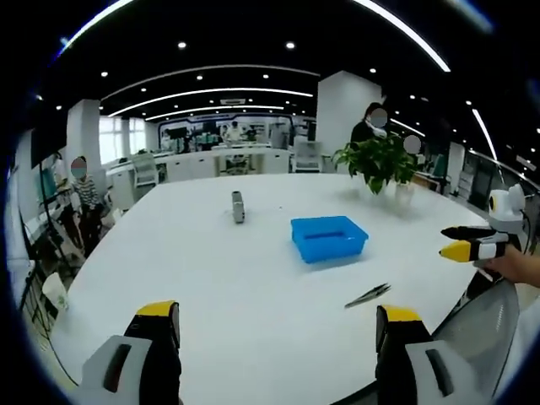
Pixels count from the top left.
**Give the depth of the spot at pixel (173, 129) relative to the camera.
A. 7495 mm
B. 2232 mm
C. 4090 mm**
C

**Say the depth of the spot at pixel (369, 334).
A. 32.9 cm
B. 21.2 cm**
B

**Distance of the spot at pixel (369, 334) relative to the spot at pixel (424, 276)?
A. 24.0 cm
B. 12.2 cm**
A

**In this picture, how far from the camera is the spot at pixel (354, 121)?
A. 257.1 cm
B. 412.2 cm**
A

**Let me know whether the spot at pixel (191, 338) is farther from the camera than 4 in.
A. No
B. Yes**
B

